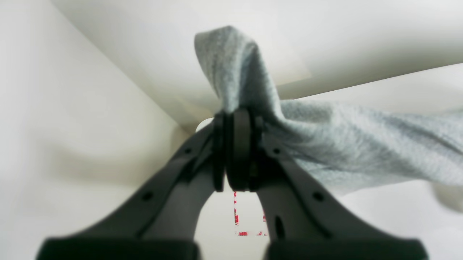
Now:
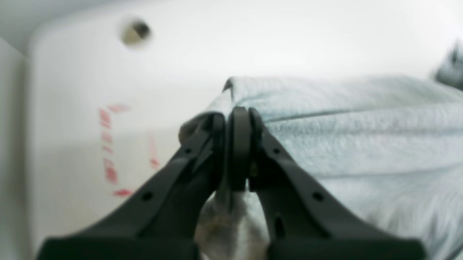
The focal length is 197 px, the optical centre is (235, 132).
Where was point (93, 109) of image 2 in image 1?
hidden
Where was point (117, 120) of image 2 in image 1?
hidden
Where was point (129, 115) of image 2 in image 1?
hidden
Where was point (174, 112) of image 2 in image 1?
hidden
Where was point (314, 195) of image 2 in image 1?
on the gripper
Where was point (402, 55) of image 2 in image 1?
out of view
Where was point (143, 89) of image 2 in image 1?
hidden
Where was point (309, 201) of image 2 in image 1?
on the gripper
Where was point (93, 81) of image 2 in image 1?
hidden
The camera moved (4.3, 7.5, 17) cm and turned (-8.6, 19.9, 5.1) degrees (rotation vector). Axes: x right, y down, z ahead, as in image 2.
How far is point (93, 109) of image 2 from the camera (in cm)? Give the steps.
Match in image 1: hidden, so can't triangulate
Depth: about 39.0 cm
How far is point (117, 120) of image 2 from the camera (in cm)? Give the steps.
Match in image 1: hidden, so can't triangulate
Depth: about 37.6 cm
